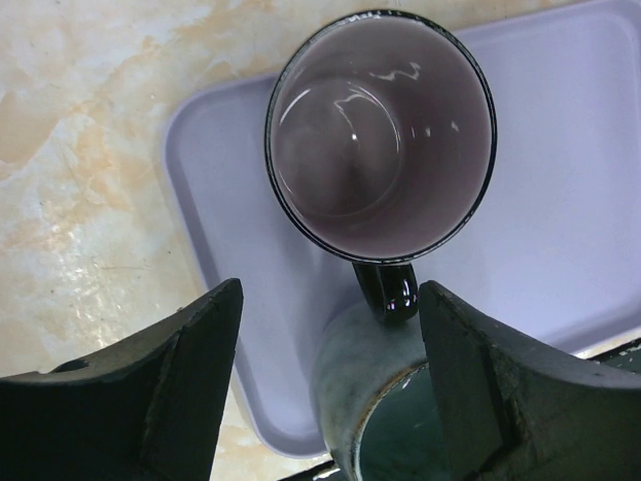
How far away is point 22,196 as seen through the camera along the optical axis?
20.2 centimetres

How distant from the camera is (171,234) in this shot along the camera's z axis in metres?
0.219

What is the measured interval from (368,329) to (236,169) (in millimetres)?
109

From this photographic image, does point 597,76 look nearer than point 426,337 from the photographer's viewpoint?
No

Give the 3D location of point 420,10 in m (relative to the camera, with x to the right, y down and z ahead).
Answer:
(0.056, -0.130, 0.224)

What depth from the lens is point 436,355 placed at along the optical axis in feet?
0.403

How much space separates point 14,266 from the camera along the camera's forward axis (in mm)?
207

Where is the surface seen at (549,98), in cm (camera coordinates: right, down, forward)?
(14.3, -8.8, 24.5)

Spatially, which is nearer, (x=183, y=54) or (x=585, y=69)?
(x=183, y=54)

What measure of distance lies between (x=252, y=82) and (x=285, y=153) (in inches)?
1.61

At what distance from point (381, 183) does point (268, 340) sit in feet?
0.369

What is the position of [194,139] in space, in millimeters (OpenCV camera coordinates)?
(-66, -53, 212)

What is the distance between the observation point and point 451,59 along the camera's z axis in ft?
0.480

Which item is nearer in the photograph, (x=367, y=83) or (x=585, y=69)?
(x=367, y=83)

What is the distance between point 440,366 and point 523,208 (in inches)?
6.92

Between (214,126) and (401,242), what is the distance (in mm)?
119

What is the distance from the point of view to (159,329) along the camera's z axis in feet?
0.326

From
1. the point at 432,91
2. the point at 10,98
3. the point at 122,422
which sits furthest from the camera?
the point at 10,98

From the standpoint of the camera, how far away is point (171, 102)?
0.208m

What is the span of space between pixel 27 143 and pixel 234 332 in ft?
0.497

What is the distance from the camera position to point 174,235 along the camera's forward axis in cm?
22.0

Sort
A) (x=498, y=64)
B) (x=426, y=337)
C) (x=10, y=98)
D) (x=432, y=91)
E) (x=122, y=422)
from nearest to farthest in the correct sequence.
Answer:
1. (x=122, y=422)
2. (x=426, y=337)
3. (x=432, y=91)
4. (x=10, y=98)
5. (x=498, y=64)

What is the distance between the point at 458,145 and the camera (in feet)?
0.548
